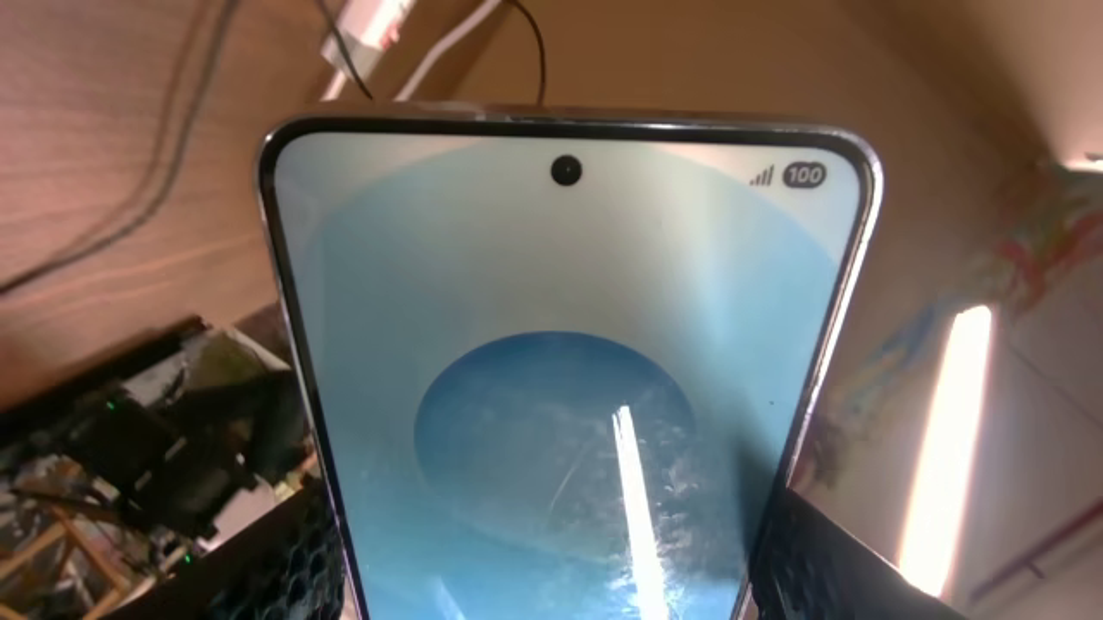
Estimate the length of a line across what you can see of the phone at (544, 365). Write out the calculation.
Real size ≈ 7.3 cm
Edges: (297, 365), (824, 365)
Size in pixels = 824 - 297 = 527 px
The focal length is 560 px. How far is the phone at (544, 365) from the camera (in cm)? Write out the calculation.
Depth = focal length × real size / size in pixels = 560 × 7.3 / 527 = 7.8 cm
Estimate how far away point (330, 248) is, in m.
0.071
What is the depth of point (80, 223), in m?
0.346
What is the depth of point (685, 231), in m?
0.068
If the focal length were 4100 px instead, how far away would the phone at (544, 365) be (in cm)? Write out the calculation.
Depth = focal length × real size / size in pixels = 4100 × 7.3 / 527 = 56.8 cm
